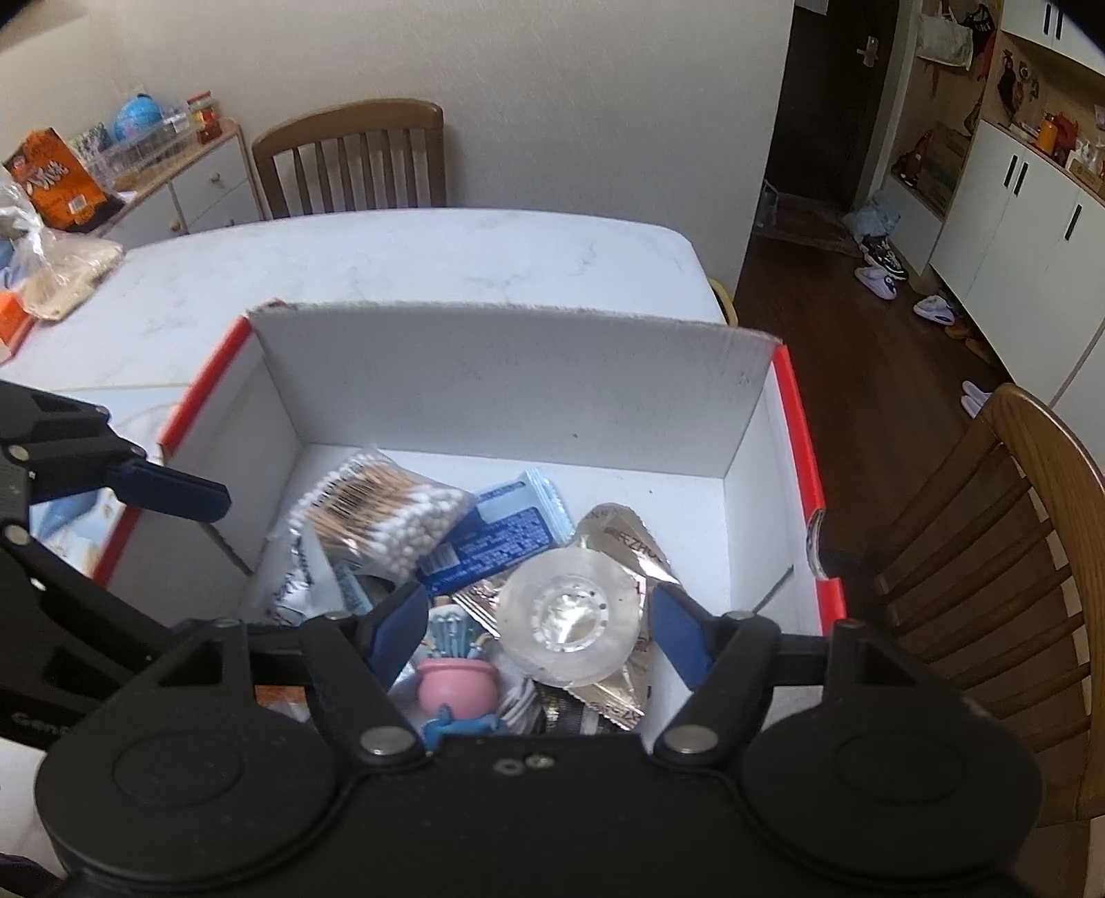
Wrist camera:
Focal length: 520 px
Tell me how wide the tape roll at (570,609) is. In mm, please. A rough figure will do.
61
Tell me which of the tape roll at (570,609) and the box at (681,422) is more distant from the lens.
box
